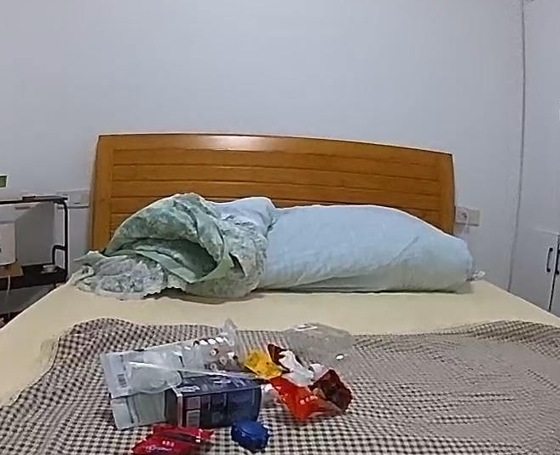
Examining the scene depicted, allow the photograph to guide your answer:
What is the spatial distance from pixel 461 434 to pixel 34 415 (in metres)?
0.656

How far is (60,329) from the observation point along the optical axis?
117.5 cm

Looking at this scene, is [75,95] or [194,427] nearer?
[194,427]

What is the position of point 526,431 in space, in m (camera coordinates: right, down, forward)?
(0.408, 0.311, 0.738)

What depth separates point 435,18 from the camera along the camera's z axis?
2.588 m

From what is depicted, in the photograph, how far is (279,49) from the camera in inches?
98.16

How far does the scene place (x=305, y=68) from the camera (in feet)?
8.262

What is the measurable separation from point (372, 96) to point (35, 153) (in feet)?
5.438

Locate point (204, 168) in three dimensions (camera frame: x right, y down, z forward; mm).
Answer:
(-343, -281, 2418)

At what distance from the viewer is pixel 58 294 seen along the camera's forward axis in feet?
5.181

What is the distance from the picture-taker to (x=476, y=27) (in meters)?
2.621

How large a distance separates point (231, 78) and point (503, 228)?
5.298ft

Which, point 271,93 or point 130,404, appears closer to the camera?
point 130,404

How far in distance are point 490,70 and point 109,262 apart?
2209mm

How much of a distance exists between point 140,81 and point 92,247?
2.716 feet

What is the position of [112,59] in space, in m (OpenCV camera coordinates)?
(-0.785, -0.850, 2.379)

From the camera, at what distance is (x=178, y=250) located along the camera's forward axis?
1604 millimetres

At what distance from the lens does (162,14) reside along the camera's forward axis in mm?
2401

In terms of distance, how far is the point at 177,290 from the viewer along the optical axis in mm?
1672

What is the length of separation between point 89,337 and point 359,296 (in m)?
1.023

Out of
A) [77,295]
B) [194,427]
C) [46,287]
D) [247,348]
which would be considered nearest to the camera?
[194,427]

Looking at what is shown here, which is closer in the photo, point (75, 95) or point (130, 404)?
point (130, 404)

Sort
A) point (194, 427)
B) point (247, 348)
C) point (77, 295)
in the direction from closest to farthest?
point (194, 427), point (247, 348), point (77, 295)
